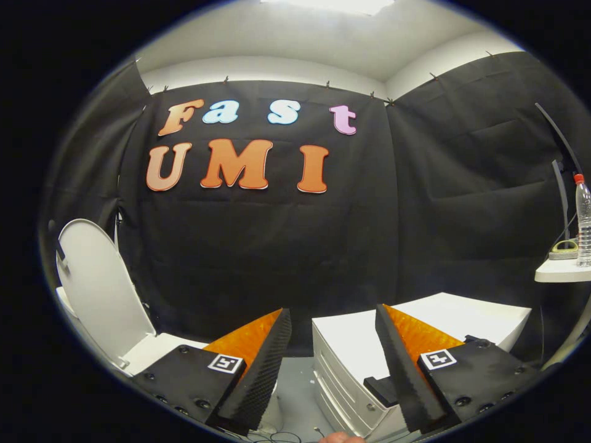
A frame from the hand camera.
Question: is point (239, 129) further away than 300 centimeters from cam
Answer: No

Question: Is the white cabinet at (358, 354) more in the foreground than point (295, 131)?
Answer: Yes

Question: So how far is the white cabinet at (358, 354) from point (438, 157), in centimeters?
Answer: Somewhere around 125.1 centimeters.

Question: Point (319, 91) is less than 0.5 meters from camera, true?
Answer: No

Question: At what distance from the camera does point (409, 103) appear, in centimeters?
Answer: Point (409, 103) sits about 108.8 centimeters away.

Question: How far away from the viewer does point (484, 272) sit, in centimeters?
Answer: 61.1 centimeters or so.

